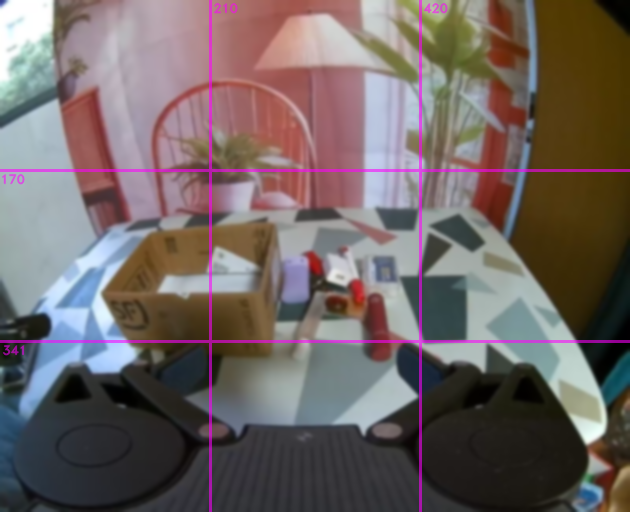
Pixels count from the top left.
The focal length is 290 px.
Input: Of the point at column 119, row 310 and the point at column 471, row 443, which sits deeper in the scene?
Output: The point at column 119, row 310
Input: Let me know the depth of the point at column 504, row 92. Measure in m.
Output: About 0.447 meters
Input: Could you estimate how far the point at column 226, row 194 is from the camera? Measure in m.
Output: About 0.711 meters
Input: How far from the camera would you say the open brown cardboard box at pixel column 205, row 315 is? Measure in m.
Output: About 0.312 meters
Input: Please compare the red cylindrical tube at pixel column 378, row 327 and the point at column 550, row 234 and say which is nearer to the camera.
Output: The red cylindrical tube at pixel column 378, row 327
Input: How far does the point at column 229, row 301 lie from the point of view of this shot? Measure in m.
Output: About 0.298 meters
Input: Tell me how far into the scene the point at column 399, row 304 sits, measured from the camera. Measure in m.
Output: About 0.412 meters
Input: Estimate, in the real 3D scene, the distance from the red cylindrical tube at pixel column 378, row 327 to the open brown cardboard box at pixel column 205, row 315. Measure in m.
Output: About 0.207 meters
